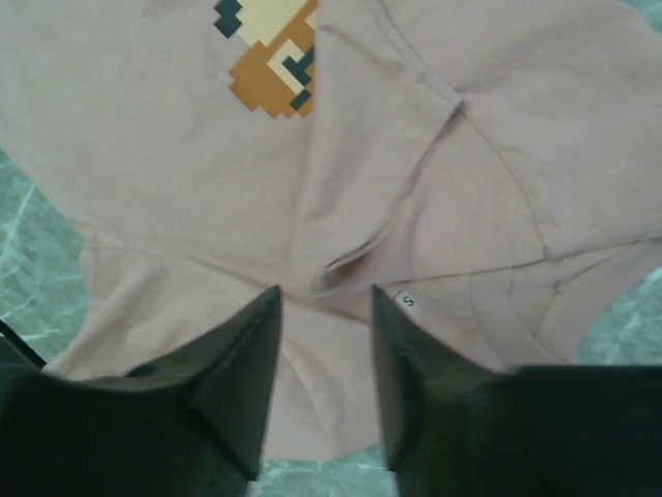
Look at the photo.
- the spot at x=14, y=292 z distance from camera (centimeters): 29.0
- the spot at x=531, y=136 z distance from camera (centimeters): 23.5
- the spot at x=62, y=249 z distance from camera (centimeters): 28.2
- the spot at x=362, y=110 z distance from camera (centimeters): 24.5
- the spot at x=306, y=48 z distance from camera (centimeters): 24.6
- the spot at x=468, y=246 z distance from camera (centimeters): 24.5
